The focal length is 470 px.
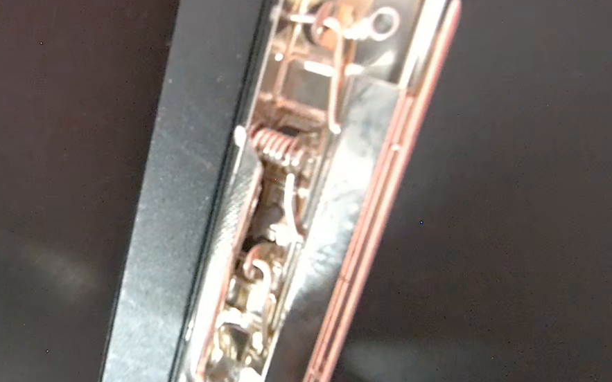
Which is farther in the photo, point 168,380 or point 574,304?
point 168,380

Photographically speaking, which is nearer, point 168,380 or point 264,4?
point 264,4

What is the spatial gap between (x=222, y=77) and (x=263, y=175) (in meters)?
0.03

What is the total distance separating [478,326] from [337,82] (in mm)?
50

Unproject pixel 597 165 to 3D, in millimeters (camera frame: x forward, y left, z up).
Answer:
(89, -44, 4)

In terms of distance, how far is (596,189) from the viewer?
0.09 m

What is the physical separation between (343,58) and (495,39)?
0.080 feet

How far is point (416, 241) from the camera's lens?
0.10 m

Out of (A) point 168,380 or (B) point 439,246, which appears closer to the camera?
(B) point 439,246

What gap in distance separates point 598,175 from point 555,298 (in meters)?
0.02

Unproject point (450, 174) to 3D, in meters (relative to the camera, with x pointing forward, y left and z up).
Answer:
(0.095, -0.024, 0.003)

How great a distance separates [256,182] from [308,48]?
27mm

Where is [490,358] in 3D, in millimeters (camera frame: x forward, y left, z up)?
(99, -32, -29)

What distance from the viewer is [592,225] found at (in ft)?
0.30

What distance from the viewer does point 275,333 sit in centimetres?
9.9

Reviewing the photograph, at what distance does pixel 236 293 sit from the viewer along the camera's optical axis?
100mm

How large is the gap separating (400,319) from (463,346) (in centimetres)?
1.1

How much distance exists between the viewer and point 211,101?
4.14 inches

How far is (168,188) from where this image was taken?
4.35 inches

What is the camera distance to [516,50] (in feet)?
0.29

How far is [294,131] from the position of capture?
9.5 cm
